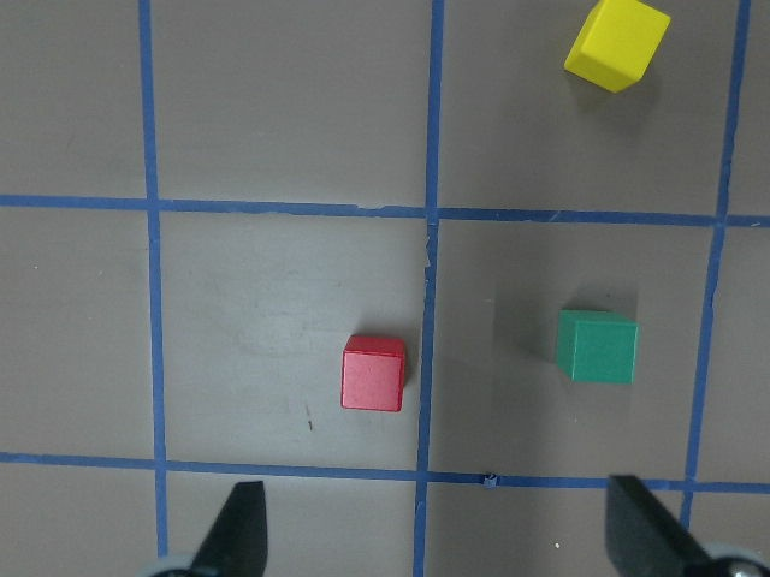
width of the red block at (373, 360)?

Close to 0.048 metres.

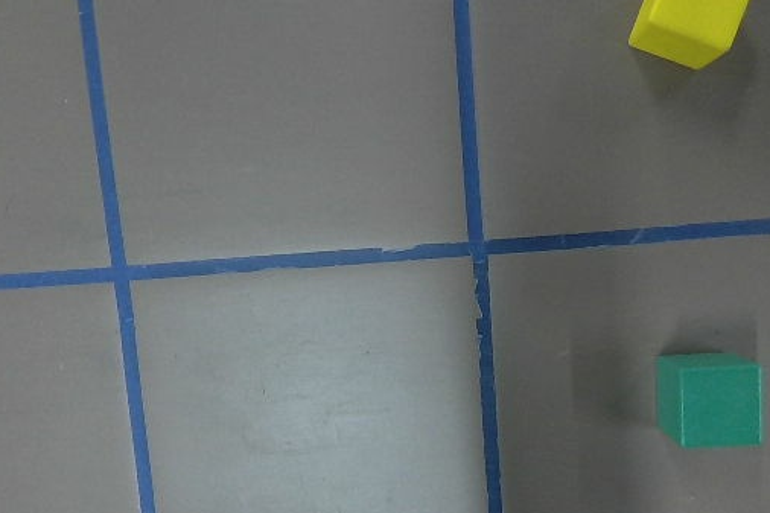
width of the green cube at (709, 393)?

Close to 0.061 metres.

